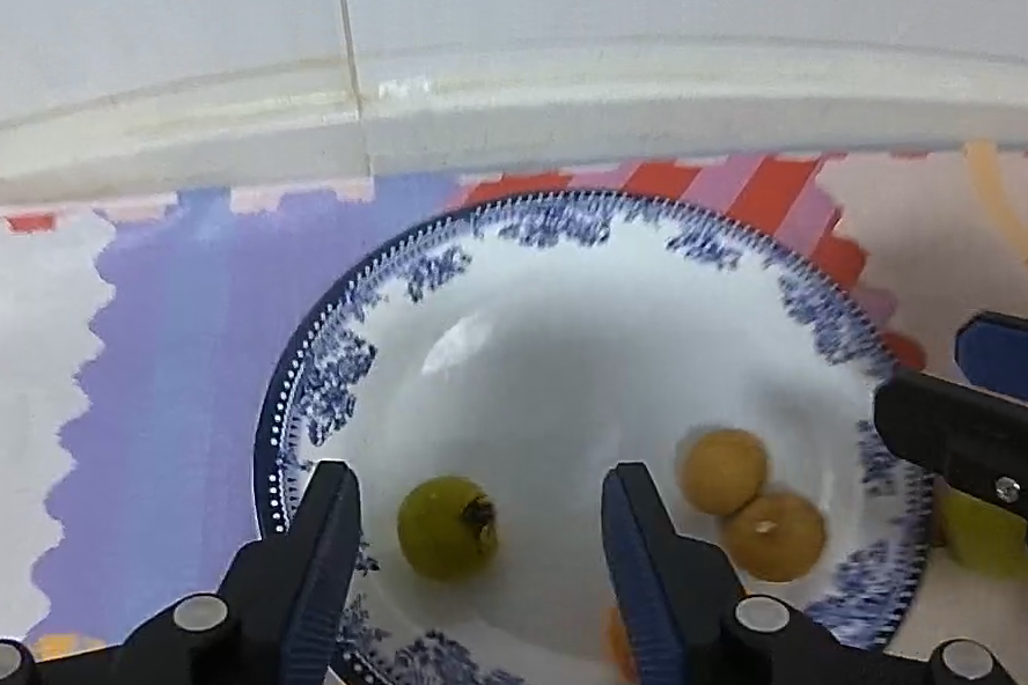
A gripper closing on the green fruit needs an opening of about 3 centimetres.
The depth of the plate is 27 centimetres.
